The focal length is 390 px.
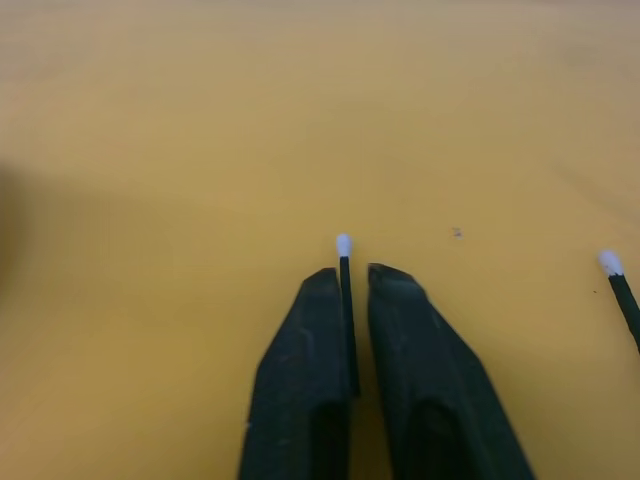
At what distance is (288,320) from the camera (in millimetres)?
75

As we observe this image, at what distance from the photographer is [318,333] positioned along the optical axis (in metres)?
0.07

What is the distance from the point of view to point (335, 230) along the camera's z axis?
0.12 m

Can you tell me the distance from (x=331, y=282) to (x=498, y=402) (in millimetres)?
38

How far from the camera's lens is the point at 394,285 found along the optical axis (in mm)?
81

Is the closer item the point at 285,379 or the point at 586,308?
the point at 285,379

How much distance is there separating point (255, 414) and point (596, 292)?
0.310 feet

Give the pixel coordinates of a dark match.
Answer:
[344, 301]

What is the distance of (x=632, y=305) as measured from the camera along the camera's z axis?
0.10 metres

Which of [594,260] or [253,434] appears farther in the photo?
[594,260]

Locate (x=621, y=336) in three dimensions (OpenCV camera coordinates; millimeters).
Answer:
(74, 24, 95)

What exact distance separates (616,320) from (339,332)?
7.7cm

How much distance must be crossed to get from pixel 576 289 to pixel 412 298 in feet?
0.19

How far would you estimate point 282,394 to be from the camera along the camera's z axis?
62 mm

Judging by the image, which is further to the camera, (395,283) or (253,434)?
(395,283)

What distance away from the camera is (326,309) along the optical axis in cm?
7.5

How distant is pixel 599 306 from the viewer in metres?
0.10

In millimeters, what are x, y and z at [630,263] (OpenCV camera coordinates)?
(87, 7, 108)
